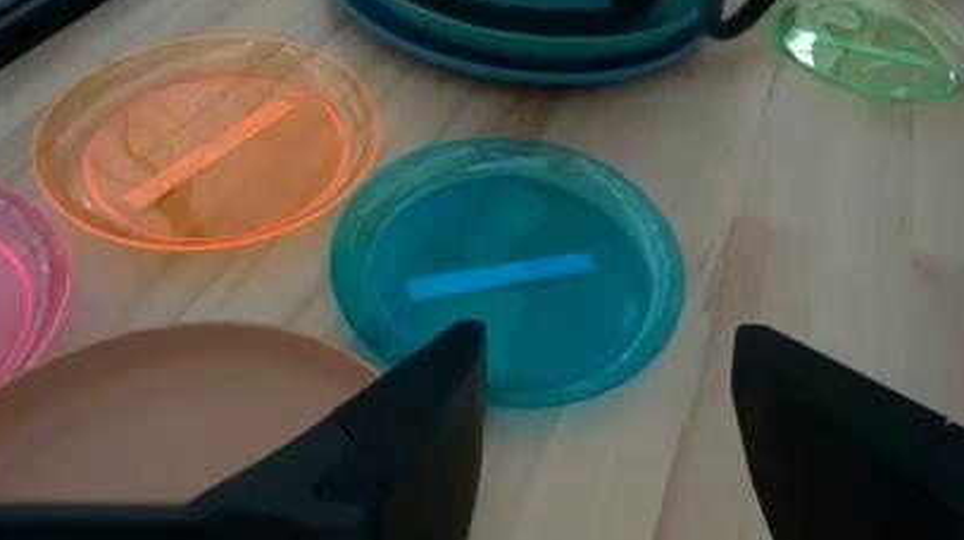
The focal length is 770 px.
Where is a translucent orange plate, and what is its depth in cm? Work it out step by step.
Pixel: (205, 143)
Endpoints: (36, 142), (377, 142)
Size in the image = 377 - 36 = 341 px
Physical size ~ 16.2 cm
Distance = focal length * physical size / size in the image = 770 * 16.2 / 341 = 36.6 cm
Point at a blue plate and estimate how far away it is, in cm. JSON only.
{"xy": [460, 60], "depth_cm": 43.2}
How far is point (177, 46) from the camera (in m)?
0.44
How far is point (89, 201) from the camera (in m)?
0.35
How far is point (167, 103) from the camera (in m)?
0.40
